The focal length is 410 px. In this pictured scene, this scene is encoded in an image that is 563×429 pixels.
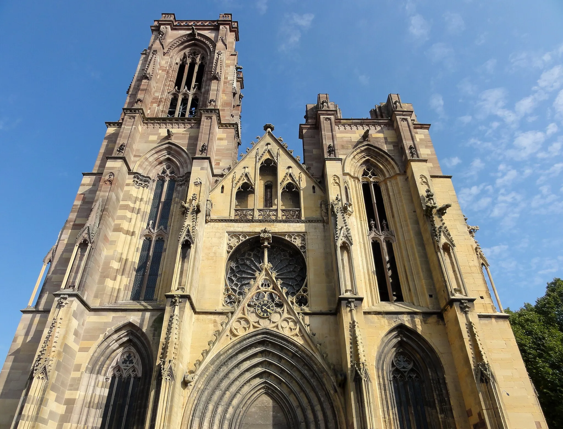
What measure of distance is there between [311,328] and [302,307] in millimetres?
797

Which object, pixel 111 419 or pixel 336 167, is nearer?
pixel 111 419

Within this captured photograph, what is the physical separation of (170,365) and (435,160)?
44.9 ft

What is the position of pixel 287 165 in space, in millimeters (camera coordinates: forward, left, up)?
(17578, -256, 2123)

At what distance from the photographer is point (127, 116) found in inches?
739

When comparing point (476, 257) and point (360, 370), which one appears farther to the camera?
point (476, 257)

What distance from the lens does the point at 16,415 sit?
1049 cm

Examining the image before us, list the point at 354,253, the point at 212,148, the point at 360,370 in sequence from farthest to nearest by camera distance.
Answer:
the point at 212,148 > the point at 354,253 > the point at 360,370

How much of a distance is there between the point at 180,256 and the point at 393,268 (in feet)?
25.5

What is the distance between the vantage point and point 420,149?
60.4 ft

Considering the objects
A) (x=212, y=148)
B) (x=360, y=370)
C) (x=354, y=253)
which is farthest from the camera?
(x=212, y=148)

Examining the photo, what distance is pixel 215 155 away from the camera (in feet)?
60.3

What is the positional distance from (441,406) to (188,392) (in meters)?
7.27

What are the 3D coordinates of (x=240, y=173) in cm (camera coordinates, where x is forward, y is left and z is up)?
(1728, 175, 177)

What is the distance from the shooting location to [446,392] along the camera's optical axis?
38.8 ft

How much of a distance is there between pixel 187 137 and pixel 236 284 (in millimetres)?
7834

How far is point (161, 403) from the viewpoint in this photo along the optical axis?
10422 millimetres

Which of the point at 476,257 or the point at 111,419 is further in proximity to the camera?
the point at 476,257

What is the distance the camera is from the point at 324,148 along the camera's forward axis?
17547 millimetres

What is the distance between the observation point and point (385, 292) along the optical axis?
1469 cm

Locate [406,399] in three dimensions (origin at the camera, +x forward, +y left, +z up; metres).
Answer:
(11.99, -3.70, -5.48)

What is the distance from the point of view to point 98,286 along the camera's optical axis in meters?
14.0

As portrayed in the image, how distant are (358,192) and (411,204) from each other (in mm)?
2195
